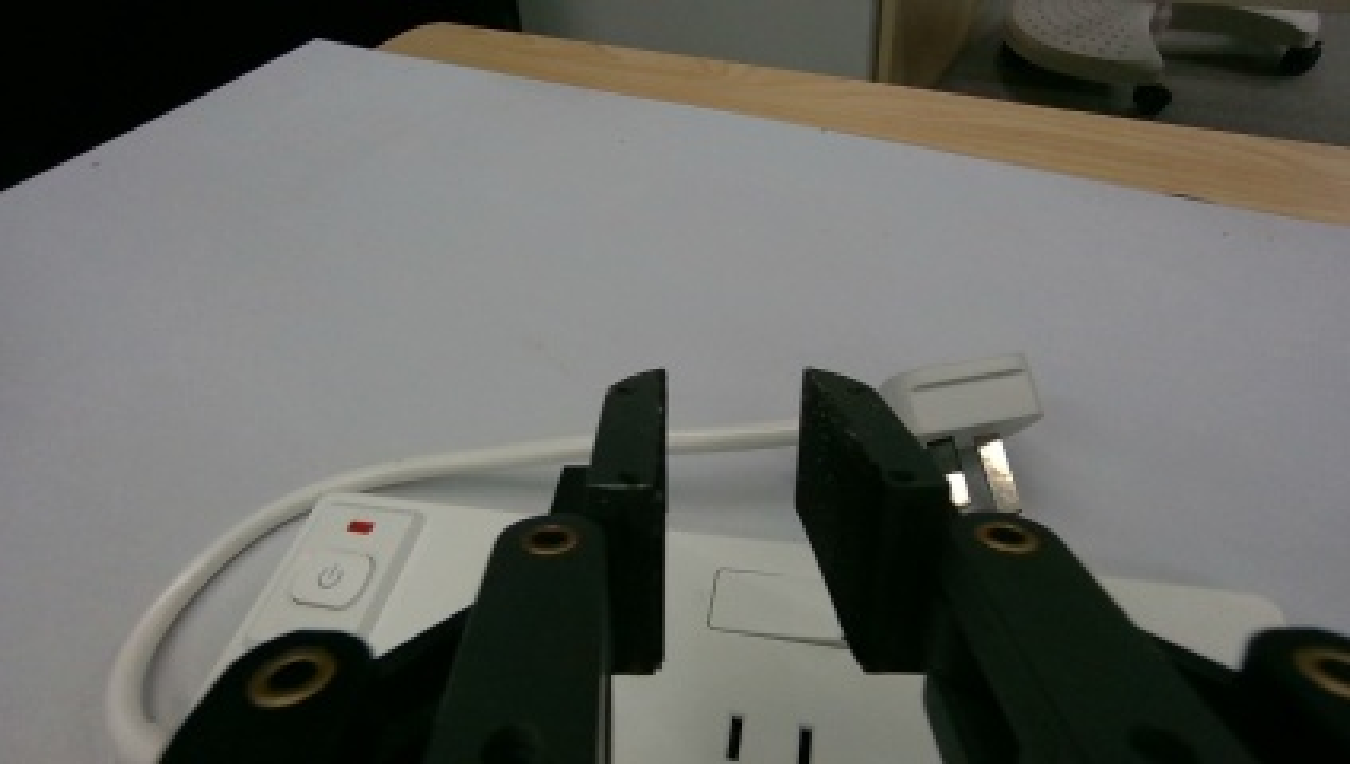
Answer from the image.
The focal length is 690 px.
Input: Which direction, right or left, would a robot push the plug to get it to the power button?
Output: left
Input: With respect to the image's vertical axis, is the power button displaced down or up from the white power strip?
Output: up
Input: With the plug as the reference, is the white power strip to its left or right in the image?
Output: left
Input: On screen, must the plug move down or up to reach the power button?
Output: down
